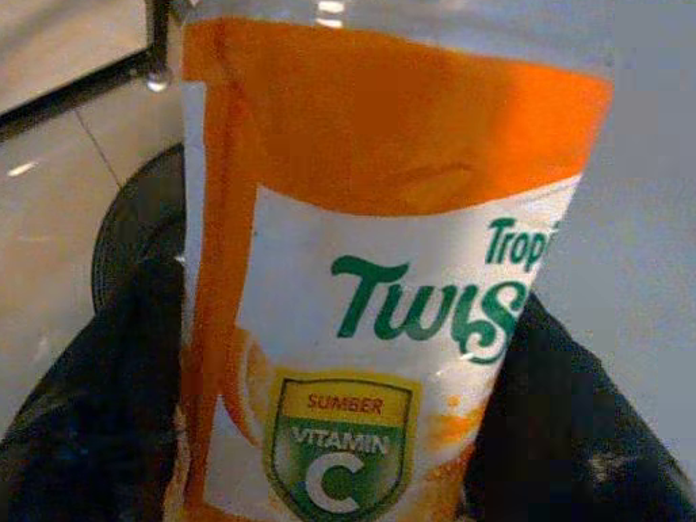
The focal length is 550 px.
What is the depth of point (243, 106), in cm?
5.6
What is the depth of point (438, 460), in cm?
6.4
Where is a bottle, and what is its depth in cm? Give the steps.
Location: (341, 397)
Endpoints: (186, 233), (546, 251)
Apparent size = √((546 − 186)² + (251 − 233)²) = 360 px
Real size ≈ 4.1 cm
Distance = focal length × real size / apparent size = 550 × 4.1 / 360 = 6.3 cm
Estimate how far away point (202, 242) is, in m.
0.062
